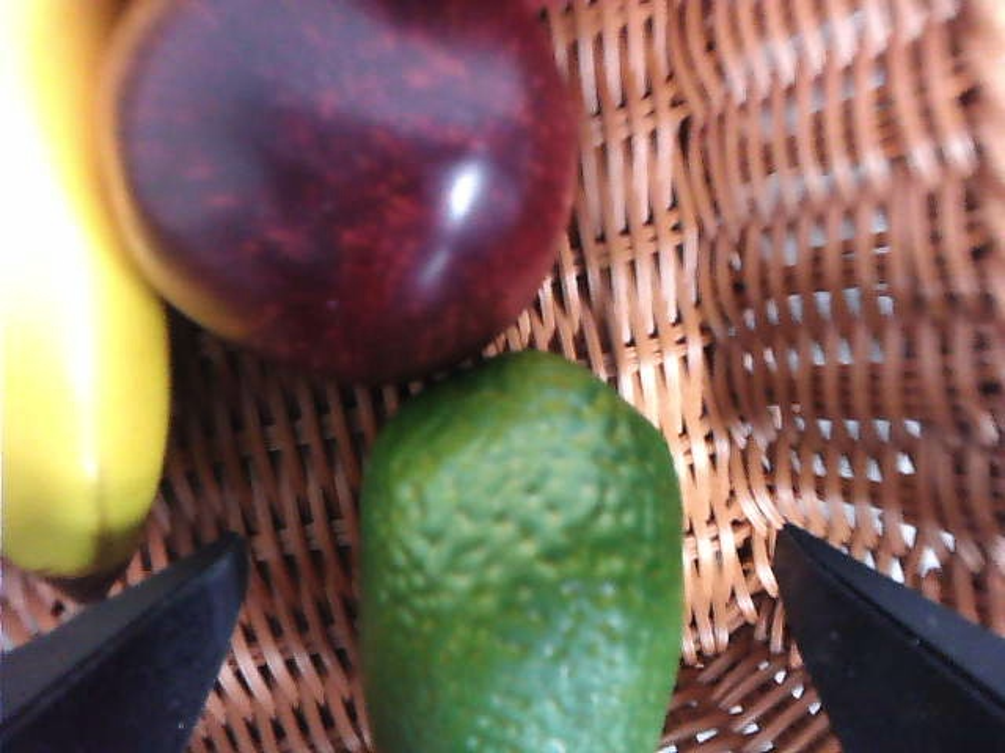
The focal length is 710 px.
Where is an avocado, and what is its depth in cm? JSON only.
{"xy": [526, 565], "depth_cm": 9.5}
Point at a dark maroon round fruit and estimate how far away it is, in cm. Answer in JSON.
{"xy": [338, 173], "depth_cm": 8.7}
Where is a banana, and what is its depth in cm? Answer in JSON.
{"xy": [71, 314], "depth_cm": 10.8}
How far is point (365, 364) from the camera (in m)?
0.107
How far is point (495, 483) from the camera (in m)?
0.097
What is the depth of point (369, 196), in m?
0.089
